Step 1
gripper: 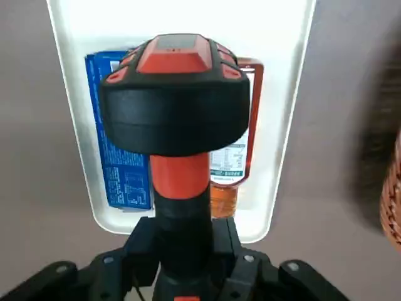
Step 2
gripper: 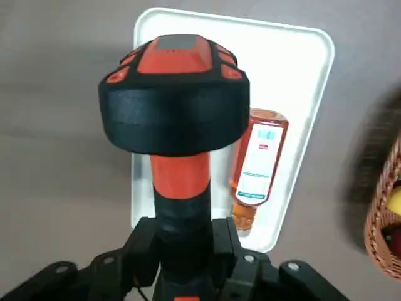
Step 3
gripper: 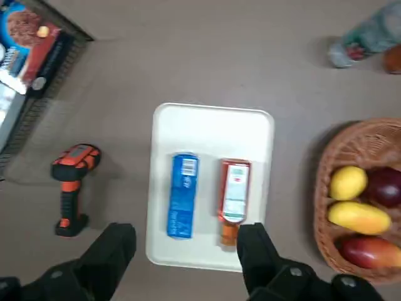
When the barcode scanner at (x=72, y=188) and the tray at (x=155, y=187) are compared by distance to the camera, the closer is the barcode scanner.
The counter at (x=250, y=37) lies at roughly 51.6 centimeters from the camera.
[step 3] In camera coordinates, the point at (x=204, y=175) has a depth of 54.9 centimeters.
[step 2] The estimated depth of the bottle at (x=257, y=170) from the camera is 32.8 centimeters.
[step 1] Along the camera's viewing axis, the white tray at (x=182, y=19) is 24.9 centimeters out.
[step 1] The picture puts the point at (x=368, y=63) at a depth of 25.8 centimeters.
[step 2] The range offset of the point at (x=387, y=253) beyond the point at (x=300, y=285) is 30.0 centimeters.
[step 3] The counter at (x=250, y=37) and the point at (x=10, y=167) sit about 62.8 centimeters from each other.
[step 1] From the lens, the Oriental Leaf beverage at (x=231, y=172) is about 25.9 centimeters away.
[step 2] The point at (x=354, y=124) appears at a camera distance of 35.6 centimeters.
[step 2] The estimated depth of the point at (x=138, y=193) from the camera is 42.6 centimeters.
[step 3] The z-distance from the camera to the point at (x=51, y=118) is 55.3 centimeters.
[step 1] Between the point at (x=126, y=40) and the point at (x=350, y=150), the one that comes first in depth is the point at (x=126, y=40).
